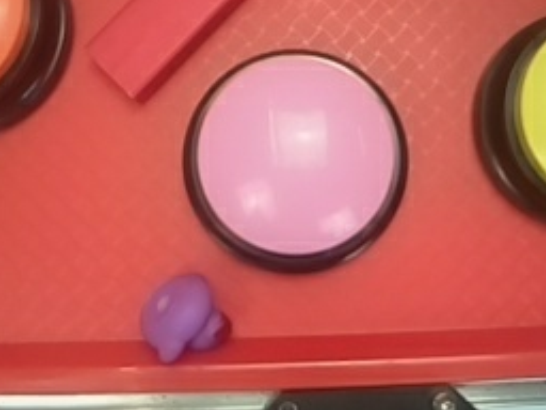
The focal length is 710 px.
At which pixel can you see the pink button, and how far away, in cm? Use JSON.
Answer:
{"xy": [299, 156], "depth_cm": 25.4}

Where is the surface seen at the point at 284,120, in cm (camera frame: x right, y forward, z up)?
(0.4, 25.5, 3.0)

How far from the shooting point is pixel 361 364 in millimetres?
271

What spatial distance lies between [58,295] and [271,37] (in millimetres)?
136

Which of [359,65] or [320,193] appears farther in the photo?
[359,65]

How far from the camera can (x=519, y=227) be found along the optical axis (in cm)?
28.3

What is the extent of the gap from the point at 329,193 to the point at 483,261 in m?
0.076

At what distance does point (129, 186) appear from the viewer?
0.288m

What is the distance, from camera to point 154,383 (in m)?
0.271

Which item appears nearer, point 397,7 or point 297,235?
point 297,235

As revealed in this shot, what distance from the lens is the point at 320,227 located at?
0.838ft

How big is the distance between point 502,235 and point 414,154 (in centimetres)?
4.9

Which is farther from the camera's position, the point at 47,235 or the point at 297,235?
the point at 47,235

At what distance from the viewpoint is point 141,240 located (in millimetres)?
286

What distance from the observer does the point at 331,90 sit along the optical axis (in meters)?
0.255

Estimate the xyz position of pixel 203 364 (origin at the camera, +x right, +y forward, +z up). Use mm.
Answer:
(-27, 271, -61)

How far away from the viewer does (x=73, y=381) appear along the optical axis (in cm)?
27.2
